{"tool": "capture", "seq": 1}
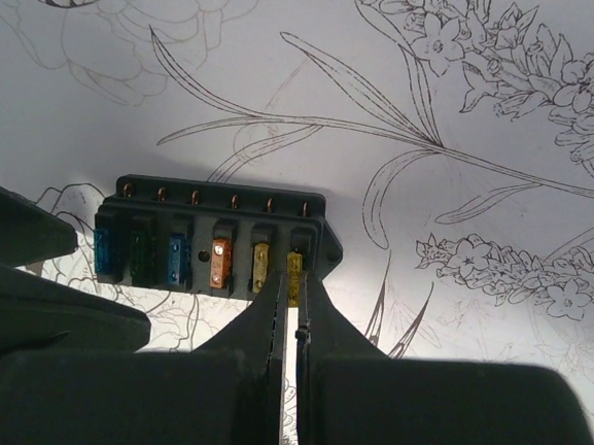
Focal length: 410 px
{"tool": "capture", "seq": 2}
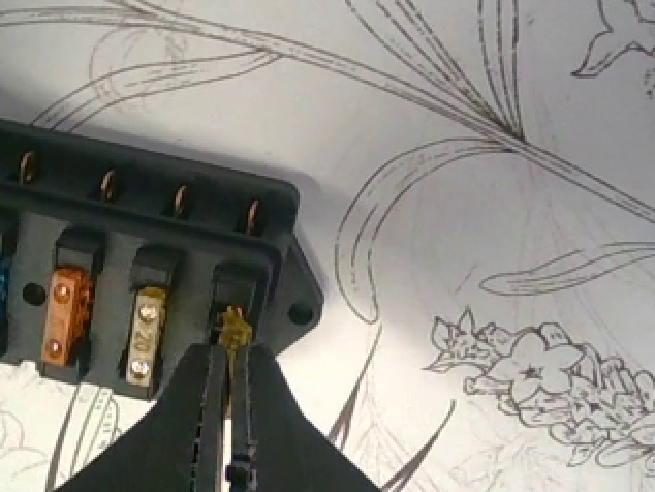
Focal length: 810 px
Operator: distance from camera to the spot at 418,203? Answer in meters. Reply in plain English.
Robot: The spot at 418,203 sits 0.177 metres from the camera.
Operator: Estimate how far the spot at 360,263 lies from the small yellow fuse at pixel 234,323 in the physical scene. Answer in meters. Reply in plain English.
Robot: The actual distance between the small yellow fuse at pixel 234,323 and the spot at 360,263 is close to 0.036 metres.
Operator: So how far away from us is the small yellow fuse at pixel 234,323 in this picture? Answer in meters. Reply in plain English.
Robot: The small yellow fuse at pixel 234,323 lies at roughly 0.158 metres from the camera.
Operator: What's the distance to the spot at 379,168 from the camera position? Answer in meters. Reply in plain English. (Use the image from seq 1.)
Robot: The z-distance from the camera to the spot at 379,168 is 0.179 metres.
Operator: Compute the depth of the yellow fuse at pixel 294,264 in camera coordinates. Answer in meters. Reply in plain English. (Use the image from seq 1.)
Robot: Along the camera's viewing axis, the yellow fuse at pixel 294,264 is 0.161 metres out.
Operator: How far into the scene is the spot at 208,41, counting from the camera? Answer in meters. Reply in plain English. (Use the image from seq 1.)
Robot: The distance from the camera to the spot at 208,41 is 0.172 metres.
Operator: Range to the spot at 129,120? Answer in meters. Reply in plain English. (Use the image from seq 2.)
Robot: The depth at the spot at 129,120 is 0.171 metres.
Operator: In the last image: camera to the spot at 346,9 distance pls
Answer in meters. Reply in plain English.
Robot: The depth at the spot at 346,9 is 0.164 metres.
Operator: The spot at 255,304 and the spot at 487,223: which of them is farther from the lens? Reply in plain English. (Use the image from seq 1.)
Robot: Of the spot at 255,304 and the spot at 487,223, the one sitting further away is the spot at 487,223.
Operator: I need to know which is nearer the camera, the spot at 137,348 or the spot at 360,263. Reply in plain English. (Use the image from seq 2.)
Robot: Of the spot at 137,348 and the spot at 360,263, the one in front from the camera's view is the spot at 137,348.
